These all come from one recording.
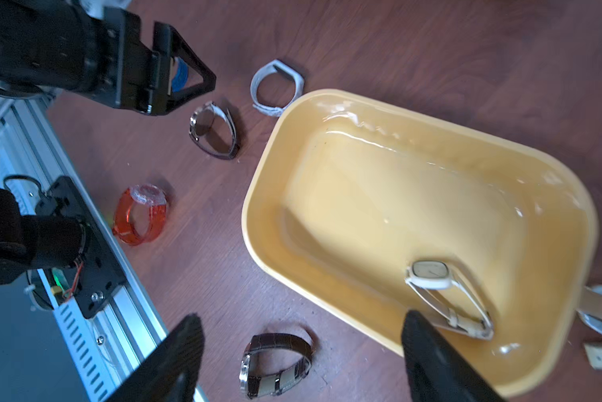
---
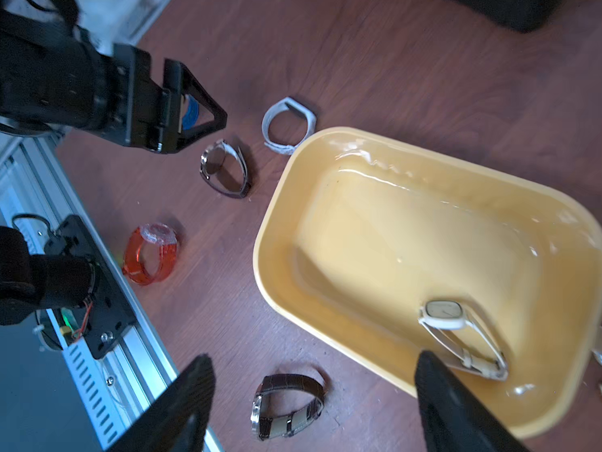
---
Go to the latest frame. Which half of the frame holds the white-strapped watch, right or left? right
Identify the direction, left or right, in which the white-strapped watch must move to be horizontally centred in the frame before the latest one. left
